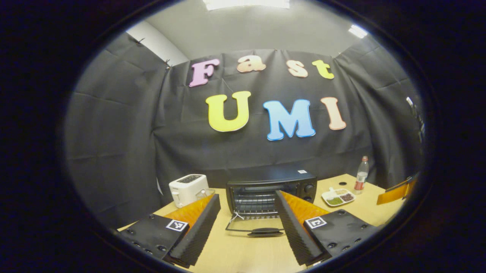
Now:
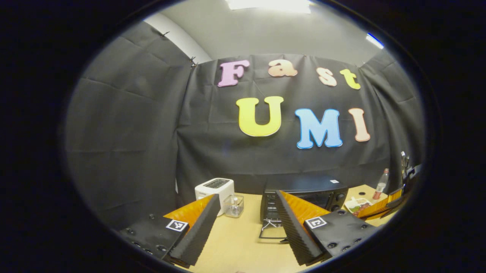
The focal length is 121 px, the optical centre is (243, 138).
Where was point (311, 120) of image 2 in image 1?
[280, 112]
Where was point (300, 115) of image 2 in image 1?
[269, 107]
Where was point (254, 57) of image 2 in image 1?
[225, 56]
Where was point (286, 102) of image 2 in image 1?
[254, 96]
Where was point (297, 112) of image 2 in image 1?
[265, 105]
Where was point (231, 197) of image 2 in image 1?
[203, 191]
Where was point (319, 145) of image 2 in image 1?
[290, 135]
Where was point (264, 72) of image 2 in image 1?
[233, 69]
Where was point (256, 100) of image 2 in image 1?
[225, 96]
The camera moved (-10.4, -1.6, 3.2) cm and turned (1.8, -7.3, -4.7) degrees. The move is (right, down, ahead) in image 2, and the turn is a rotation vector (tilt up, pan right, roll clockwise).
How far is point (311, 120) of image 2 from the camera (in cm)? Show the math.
Match in image 1: (280, 112)
Lens distortion: too large to triangulate
Depth ≈ 78.6 cm
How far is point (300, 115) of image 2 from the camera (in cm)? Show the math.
Match in image 1: (269, 107)
Lens distortion: too large to triangulate
Depth ≈ 81.3 cm
